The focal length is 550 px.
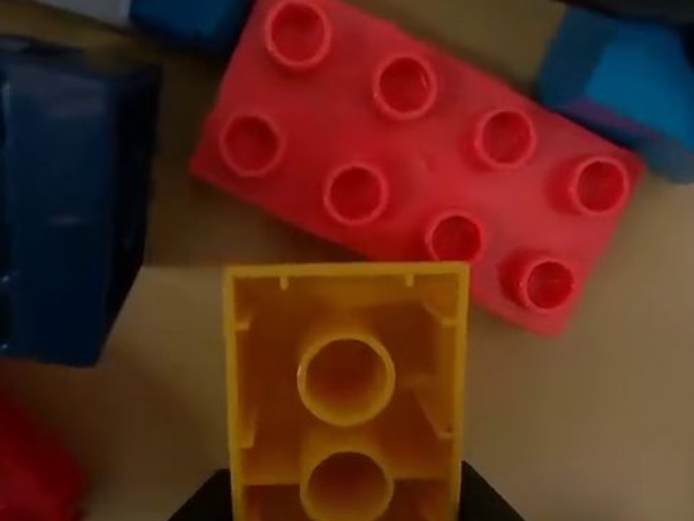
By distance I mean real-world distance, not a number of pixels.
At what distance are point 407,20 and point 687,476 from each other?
10.3 cm

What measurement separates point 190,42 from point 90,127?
0.099ft

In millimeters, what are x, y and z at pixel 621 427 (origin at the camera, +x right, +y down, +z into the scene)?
(54, 33, 106)

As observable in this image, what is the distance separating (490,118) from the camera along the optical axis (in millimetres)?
83

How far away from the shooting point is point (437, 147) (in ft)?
0.274

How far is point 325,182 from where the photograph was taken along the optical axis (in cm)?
7.9

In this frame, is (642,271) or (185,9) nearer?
(185,9)

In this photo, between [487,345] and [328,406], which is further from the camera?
[487,345]

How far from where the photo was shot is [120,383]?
0.316ft

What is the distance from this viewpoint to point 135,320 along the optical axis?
0.313 ft

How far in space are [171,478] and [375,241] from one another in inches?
2.32

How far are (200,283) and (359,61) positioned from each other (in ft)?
0.148

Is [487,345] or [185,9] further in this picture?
[487,345]

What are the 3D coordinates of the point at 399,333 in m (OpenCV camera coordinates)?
(0.008, 0.011, 0.079)

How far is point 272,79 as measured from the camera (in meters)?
0.079

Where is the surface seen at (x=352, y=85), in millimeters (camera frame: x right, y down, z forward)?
(1, -25, 81)

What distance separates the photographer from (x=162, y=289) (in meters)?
0.095

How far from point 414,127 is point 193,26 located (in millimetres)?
34

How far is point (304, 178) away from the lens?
0.081 m

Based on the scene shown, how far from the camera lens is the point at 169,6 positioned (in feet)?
0.251
